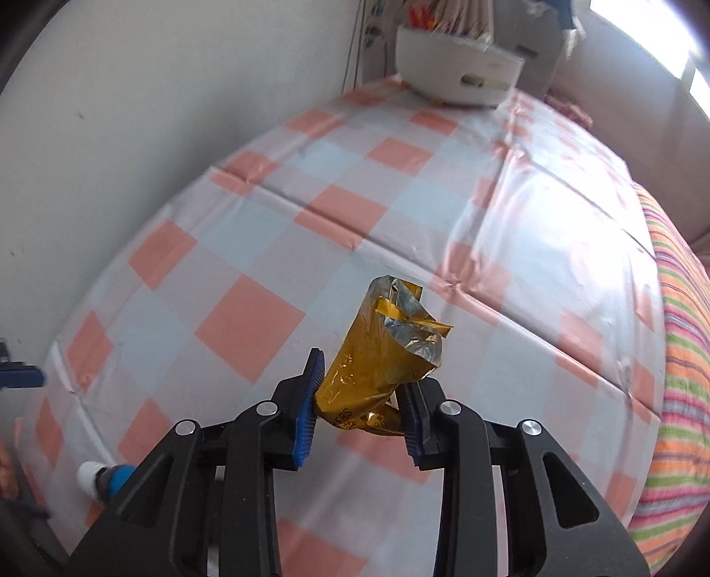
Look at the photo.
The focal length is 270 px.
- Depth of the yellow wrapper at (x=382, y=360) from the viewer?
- Somewhere near 97 mm.
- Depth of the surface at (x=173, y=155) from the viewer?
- Somewhere near 319 mm.
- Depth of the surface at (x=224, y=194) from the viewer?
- Somewhere near 215 mm.
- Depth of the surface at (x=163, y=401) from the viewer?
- Somewhere near 133 mm.
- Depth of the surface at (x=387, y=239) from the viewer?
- Somewhere near 198 mm.
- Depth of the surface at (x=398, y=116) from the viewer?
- Somewhere near 295 mm.
